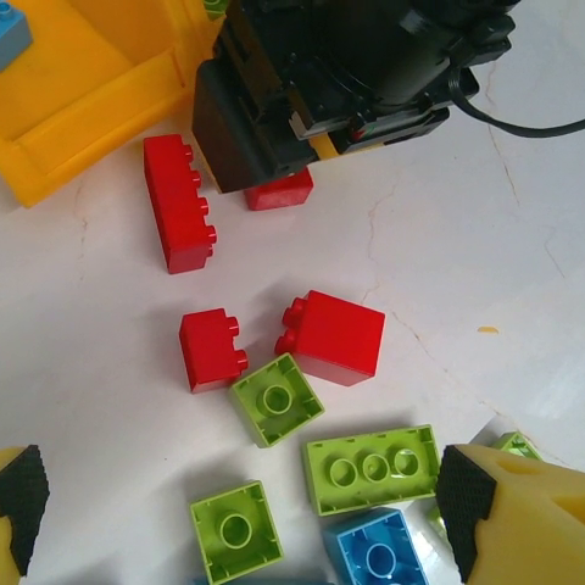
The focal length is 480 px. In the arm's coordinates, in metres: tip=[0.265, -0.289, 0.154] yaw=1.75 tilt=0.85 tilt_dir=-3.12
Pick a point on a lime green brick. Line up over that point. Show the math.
Lime green brick: pixel (234, 524)
Where the gripper would land: (188, 480)
Offset right in the image ≈ 0.018 m
Offset up in the image ≈ -0.018 m
Image right, in the arm's axes = (cos(yaw), sin(yaw)) = (cos(1.75), sin(1.75)) = (-0.178, 0.984)
Image up, in the arm's axes = (-sin(yaw), cos(yaw)) = (-0.984, -0.178)
Move = offset right × image right + offset up × image up = 0.018 × (-0.178, 0.984) + (-0.018) × (-0.984, -0.178) = (0.015, 0.021) m
Goal = tip + move = (0.265, -0.289) + (0.015, 0.021) = (0.280, -0.268) m
Distance to move = √(0.015² + 0.021²) = 0.026 m
Lined up to begin with (within 0.02 m)? 0.026 ≥ 0.02, so no
